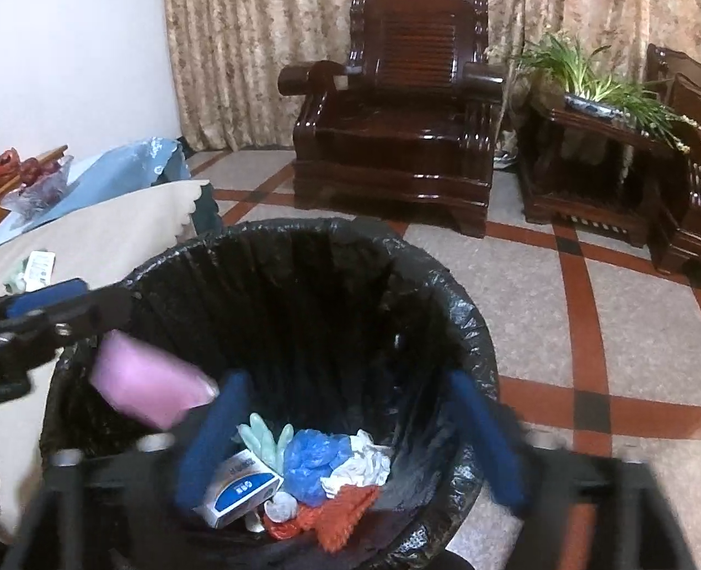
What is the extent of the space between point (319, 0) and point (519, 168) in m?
1.534

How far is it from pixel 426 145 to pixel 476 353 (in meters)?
1.059

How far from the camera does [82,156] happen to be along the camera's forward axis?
1.544m

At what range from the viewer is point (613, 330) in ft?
2.675

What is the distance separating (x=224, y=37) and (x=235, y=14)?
19.4cm

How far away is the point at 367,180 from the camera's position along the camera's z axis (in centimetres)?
125.5

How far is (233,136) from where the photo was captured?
225.0cm

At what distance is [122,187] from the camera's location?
2.446ft

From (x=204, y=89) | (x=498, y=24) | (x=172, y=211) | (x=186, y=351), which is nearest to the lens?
(x=186, y=351)

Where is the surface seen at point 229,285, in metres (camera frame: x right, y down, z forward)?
(-0.127, 0.000, 0.339)

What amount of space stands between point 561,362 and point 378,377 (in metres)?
0.701

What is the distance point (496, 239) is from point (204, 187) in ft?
3.387

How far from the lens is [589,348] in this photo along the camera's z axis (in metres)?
0.781

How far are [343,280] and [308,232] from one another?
56 millimetres

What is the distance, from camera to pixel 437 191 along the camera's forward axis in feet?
3.857

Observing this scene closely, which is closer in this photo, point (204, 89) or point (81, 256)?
point (81, 256)

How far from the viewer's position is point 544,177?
1.159 meters

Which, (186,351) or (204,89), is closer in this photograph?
(186,351)

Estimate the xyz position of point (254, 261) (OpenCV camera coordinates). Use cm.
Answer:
(-9.7, -2.3, 33.3)

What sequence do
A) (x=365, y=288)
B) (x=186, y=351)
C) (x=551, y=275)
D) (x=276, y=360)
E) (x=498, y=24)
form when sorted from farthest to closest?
(x=498, y=24), (x=551, y=275), (x=276, y=360), (x=186, y=351), (x=365, y=288)

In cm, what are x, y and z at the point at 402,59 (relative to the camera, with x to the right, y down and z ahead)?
(26.2, -113.1, 142.1)

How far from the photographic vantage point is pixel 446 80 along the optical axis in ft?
4.566

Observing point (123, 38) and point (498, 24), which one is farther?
point (123, 38)
